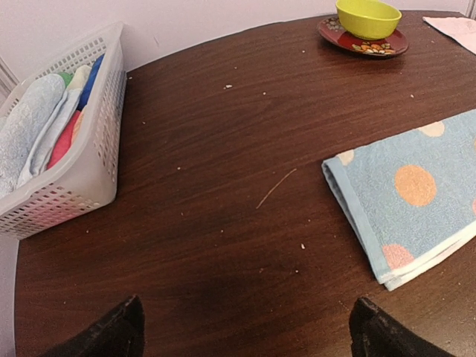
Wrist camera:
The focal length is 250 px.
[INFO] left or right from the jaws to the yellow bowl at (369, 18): right
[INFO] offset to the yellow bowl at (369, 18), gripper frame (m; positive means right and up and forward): [+0.180, +0.195, +0.297]
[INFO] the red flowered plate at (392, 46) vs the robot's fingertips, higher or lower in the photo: higher
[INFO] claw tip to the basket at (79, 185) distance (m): 0.190
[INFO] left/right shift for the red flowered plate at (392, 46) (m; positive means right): +0.239
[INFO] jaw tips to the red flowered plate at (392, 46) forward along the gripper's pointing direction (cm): 32.5
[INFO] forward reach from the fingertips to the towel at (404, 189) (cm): 11.7
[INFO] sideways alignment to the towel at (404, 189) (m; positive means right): +0.144
